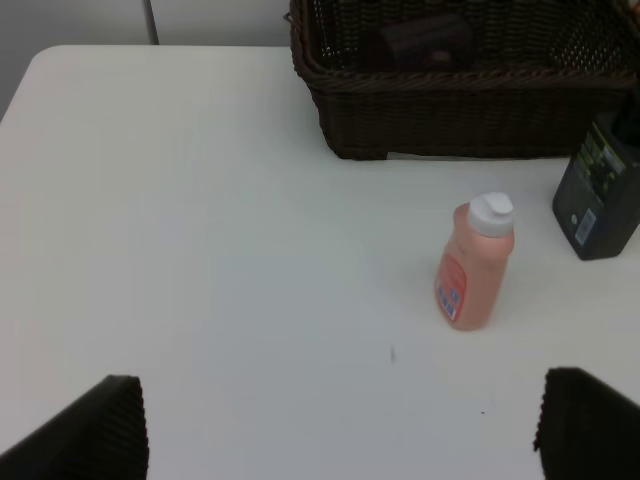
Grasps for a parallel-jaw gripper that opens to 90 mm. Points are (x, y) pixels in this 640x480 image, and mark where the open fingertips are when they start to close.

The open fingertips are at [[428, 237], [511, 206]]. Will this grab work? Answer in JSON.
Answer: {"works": true}

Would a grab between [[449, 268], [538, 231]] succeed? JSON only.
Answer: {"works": true}

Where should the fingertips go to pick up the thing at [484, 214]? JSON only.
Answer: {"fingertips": [[447, 227], [522, 236]]}

